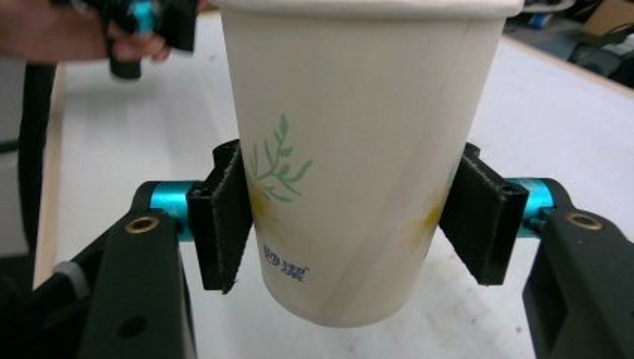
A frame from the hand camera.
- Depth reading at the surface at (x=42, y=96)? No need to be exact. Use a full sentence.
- The distance from the camera to the surface at (x=42, y=96) is 29 cm.
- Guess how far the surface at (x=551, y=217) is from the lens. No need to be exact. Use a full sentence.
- The surface at (x=551, y=217) appears at a camera distance of 6 cm.
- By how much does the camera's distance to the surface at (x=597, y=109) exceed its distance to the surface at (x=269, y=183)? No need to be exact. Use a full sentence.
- From the camera, the surface at (x=597, y=109) is more distant than the surface at (x=269, y=183) by 24 cm.
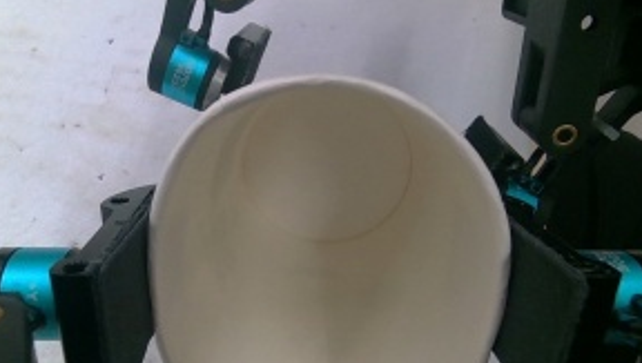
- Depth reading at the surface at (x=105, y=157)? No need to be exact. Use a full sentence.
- The distance from the camera to the surface at (x=105, y=157) is 20 cm.
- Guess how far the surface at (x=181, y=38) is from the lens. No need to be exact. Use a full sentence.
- The surface at (x=181, y=38) appears at a camera distance of 11 cm.
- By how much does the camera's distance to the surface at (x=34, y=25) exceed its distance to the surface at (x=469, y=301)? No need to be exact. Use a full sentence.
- From the camera, the surface at (x=34, y=25) is more distant than the surface at (x=469, y=301) by 13 cm.
